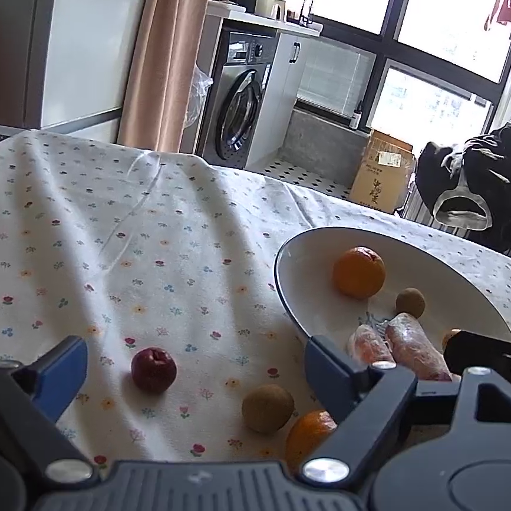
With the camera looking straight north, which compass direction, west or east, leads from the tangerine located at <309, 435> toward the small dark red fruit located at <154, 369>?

west

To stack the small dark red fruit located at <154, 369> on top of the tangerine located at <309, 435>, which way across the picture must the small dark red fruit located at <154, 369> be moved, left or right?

right

